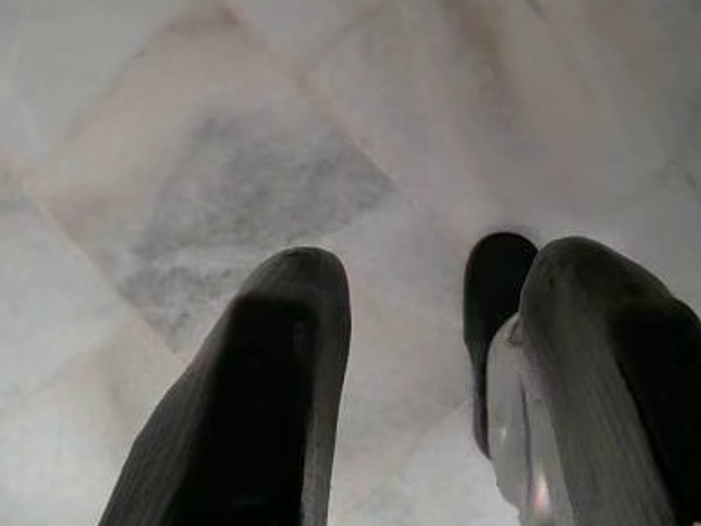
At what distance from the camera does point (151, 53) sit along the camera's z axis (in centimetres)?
69.9

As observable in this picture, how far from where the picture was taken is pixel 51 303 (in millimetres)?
712

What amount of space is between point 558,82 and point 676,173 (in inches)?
5.23

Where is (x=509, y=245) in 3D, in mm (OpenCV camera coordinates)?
(142, -15, 649)

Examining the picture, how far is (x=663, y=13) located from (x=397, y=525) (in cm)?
52.1

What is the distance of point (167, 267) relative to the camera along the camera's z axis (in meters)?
0.697

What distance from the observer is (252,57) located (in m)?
0.687

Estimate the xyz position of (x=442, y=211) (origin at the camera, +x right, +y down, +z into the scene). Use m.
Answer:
(0.084, -0.047, 0.666)

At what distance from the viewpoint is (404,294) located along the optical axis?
26.40 inches

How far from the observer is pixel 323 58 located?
0.679 metres

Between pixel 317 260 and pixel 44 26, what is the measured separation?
27.72 inches

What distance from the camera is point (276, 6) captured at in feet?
2.244

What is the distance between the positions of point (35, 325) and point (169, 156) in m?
0.204

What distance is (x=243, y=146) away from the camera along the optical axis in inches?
27.07

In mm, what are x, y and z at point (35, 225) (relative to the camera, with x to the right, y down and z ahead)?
(-299, -36, 713)

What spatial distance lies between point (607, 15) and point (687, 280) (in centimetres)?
24.9

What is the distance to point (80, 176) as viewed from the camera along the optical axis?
0.707 metres

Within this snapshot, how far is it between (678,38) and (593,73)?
0.269 feet
